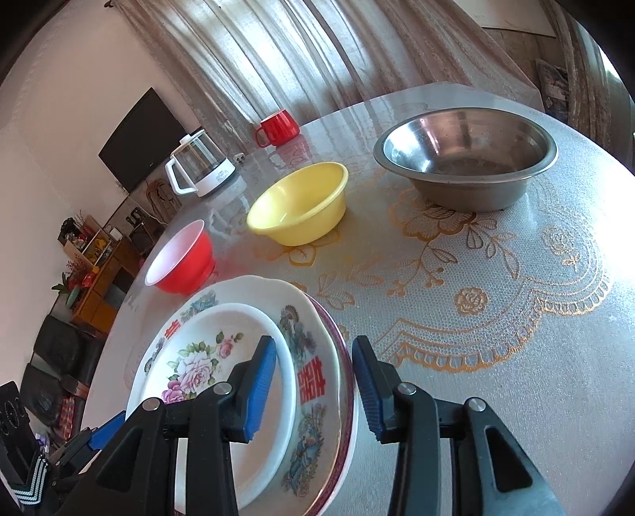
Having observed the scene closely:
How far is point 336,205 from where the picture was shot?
212mm

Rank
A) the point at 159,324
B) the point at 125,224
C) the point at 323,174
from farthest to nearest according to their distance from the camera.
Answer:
the point at 125,224 > the point at 159,324 > the point at 323,174

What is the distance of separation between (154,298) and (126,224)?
2.739m

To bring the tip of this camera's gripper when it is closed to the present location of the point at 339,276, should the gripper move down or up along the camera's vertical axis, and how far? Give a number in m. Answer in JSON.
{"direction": "up", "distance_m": 0.038}

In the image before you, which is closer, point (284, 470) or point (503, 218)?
point (284, 470)

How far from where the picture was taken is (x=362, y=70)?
1162mm

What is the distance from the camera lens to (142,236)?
220.4 cm

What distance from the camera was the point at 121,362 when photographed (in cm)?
29.1

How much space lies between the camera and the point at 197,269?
0.904 ft

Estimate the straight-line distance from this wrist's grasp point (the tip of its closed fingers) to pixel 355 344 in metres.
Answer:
0.030

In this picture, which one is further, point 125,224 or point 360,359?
point 125,224

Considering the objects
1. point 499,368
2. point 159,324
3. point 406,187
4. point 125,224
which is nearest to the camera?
point 499,368

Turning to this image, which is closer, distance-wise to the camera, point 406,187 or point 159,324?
point 406,187

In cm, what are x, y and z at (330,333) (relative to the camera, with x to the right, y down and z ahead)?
(0.9, 2.7, 11.6)

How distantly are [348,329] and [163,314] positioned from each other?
0.279 m

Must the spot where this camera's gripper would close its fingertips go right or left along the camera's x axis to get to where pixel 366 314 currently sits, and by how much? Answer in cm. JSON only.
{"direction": "right", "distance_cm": 3.5}

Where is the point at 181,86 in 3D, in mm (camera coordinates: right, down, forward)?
(-975, -1432, 1203)

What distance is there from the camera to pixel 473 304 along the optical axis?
0.126m

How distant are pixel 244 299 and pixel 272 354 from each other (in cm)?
6.9

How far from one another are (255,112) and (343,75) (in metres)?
0.683

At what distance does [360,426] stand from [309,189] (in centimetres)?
24.5

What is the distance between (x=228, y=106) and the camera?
55.09 inches

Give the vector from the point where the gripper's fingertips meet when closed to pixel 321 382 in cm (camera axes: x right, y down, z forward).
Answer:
(0.3, 1.1, -2.6)

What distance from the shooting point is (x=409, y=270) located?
165 millimetres

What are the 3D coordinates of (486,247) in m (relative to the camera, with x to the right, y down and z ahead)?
(0.126, -0.022, 0.143)

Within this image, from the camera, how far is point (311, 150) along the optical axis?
44.1 cm

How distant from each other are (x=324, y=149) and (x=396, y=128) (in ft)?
0.764
